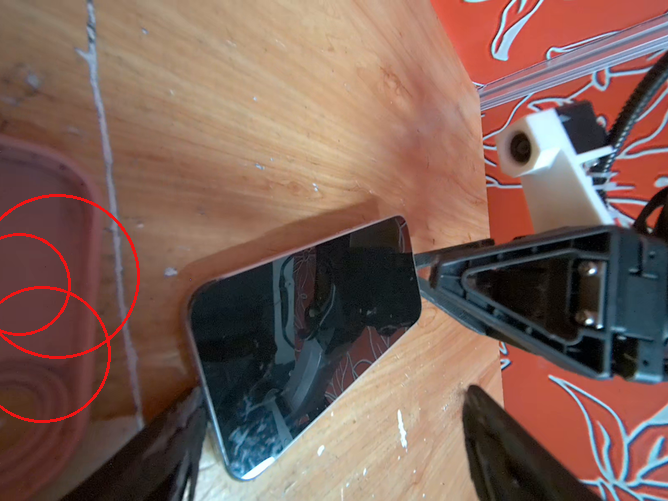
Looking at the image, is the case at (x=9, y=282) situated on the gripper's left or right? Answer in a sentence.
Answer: With respect to the fingers, the case at (x=9, y=282) is located on the left.
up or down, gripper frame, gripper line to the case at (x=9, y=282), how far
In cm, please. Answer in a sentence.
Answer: For the arm to point straight at the case at (x=9, y=282), its up/down shift in the gripper's own frame is 5.0 centimeters up.
